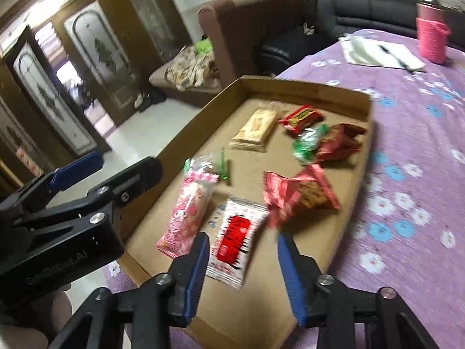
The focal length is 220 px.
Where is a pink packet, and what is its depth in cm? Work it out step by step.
Pixel: (186, 213)
Endpoints: (174, 207), (202, 219)
Apparent size = √((202 − 174)² + (219 − 207)²) = 30 px
Actual size ≈ 2.9 cm
Depth = focal length × actual size ÷ apparent size = 220 × 2.9 ÷ 30 = 21.3 cm
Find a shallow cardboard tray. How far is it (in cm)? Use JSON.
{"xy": [196, 122], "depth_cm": 27.5}
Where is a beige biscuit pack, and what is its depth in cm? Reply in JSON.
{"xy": [254, 129], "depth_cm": 26.0}
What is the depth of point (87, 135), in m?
2.01
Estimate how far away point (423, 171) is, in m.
0.18
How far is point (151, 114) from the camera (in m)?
2.39
